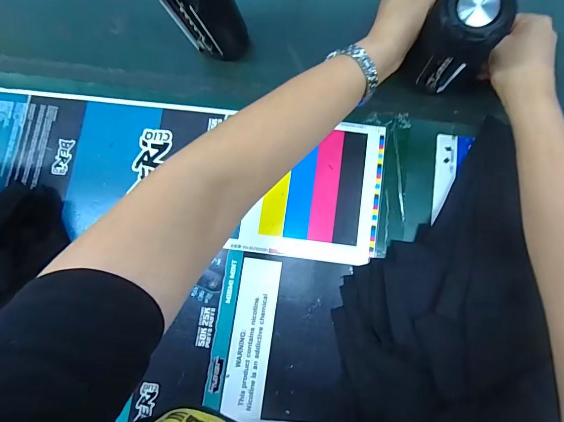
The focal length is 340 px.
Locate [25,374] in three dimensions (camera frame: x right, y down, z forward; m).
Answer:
(-0.104, 0.067, 0.157)

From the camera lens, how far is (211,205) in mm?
244

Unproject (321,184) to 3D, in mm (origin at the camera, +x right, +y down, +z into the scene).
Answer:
(44, -29, 375)

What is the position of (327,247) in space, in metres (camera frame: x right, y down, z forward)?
(0.050, 0.039, 0.369)

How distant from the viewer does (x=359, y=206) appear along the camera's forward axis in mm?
368

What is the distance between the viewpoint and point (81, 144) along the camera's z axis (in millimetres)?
420

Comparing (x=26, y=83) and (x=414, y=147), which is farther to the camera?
(x=26, y=83)

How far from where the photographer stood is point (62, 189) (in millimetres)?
418

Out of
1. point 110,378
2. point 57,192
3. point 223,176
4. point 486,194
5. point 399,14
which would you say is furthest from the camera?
point 57,192

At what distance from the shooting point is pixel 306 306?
36.7cm

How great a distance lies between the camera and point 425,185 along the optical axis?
0.361 metres

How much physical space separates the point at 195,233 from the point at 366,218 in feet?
0.651

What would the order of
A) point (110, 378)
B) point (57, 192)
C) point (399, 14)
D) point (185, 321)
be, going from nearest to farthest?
point (110, 378), point (399, 14), point (185, 321), point (57, 192)

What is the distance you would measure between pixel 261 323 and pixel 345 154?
7.94 inches

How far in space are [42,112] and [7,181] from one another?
8.9 centimetres

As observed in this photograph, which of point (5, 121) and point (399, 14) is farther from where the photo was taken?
point (5, 121)

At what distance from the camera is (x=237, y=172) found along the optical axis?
0.254 meters

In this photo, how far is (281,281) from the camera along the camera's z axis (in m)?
0.371

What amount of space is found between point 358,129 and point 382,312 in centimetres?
19.7

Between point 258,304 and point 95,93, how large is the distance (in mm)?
313

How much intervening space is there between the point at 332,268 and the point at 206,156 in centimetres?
19.0

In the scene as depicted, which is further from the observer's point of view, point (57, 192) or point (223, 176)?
point (57, 192)

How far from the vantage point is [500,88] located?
307 millimetres
